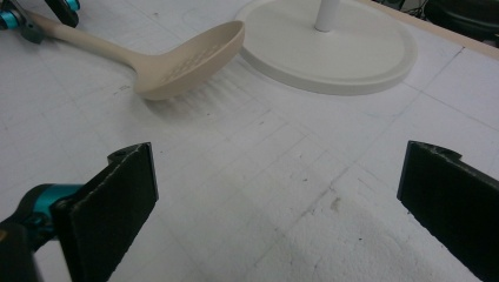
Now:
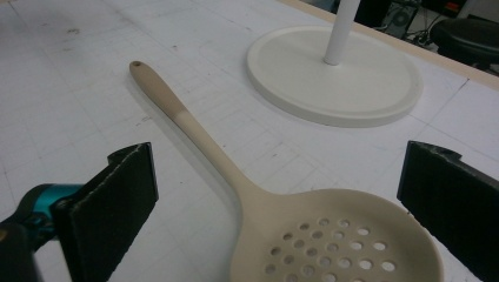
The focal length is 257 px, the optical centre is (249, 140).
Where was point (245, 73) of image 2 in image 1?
hidden
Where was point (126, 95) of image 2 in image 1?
[103, 64]
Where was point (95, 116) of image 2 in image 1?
[69, 85]
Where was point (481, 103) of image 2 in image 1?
[477, 71]
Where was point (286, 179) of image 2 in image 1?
[274, 147]
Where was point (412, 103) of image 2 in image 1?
[406, 70]
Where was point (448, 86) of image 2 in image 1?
[444, 54]
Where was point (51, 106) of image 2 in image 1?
[18, 74]
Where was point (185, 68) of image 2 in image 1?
[167, 36]
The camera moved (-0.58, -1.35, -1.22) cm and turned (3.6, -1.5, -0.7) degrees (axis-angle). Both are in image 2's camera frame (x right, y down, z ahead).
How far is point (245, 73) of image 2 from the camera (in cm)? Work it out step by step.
Same point in image 1: hidden, so can't triangulate
Estimated depth ~ 30.6 cm
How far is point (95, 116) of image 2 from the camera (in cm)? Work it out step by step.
Same point in image 1: (69, 85)
Lens distortion: small
Without the rotation = (69, 85) rotated by (-3.6, 1.5, 0.7) degrees = (81, 100)
Shift in y = 100 - 116 = -16 px
Pixels from centre = 100 - 140 = -40 px
Depth = (focal length * move down - pixels from centre * move ahead) / shift = (257 * (-1.35) - (-40) * (-1.22)) / (-16) = (-346.95 - 48.8) / (-16) = -395.75 / (-16) = 24.7 cm
